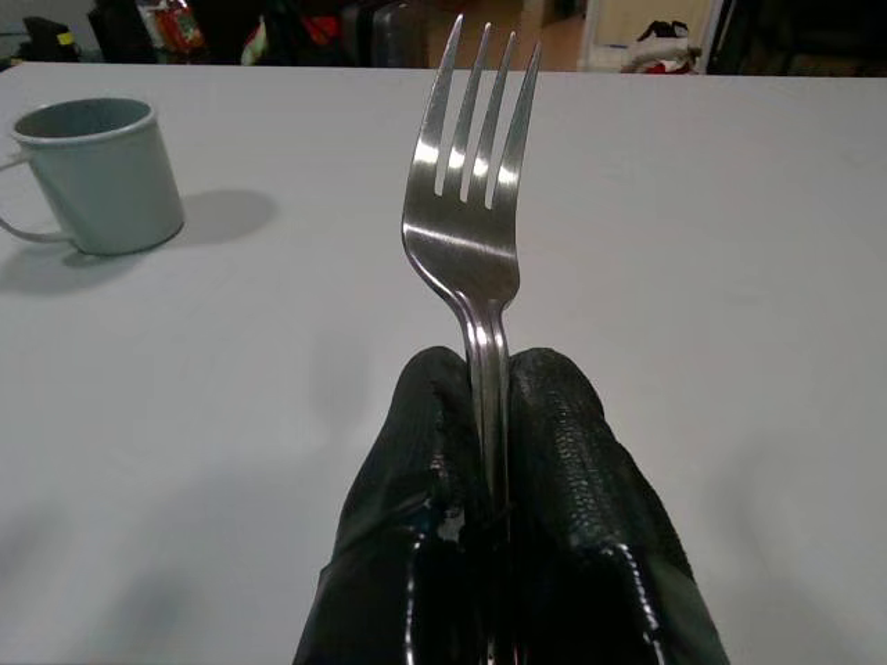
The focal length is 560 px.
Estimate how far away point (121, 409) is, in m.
0.25
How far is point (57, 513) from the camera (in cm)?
20.9
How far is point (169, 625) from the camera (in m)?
0.18
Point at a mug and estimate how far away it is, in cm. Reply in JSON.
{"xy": [93, 153], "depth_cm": 30.6}
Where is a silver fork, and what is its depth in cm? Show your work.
Position in the image: (460, 248)
Edge pixels: (409, 259), (517, 267)
Size in pixels = sqrt((517 - 409)^2 + (267 - 259)^2) = 108 px
Actual size ≈ 2.2 cm
Distance = focal length * actual size / size in pixels = 560 * 2.2 / 108 = 11.4 cm
